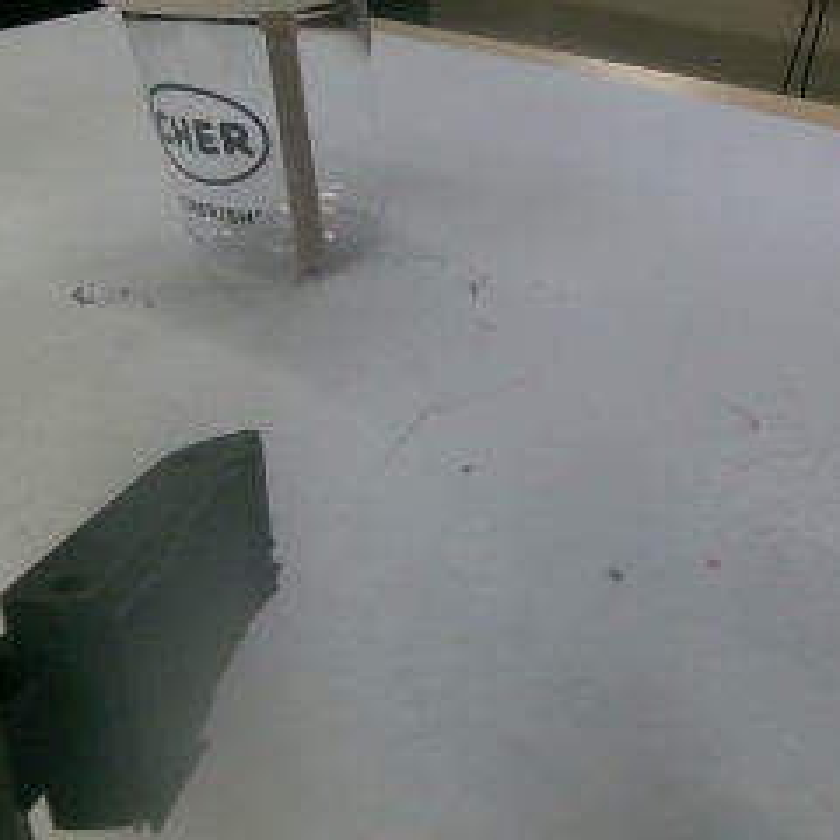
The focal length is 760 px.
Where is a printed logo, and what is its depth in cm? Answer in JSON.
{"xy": [215, 134], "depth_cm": 22.1}
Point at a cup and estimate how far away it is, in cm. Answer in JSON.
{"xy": [257, 64], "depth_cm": 21.0}
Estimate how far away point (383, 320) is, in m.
0.242
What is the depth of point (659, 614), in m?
0.157
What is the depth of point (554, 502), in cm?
18.1
